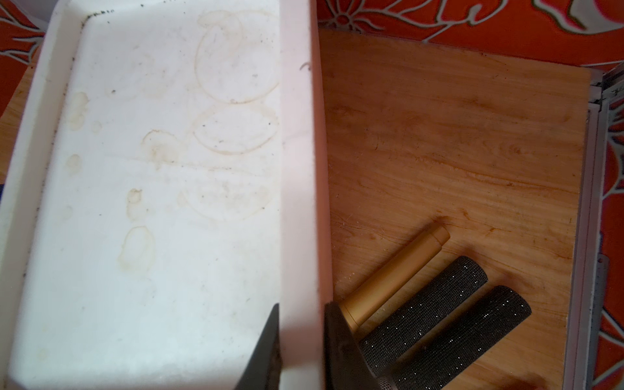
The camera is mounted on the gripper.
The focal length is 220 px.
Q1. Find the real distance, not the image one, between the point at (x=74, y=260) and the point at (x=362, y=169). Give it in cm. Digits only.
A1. 33.5

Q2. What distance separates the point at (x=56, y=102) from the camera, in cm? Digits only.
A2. 14.3

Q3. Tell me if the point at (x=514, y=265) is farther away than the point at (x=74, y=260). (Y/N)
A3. Y.

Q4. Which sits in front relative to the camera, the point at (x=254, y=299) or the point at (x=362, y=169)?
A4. point at (x=254, y=299)

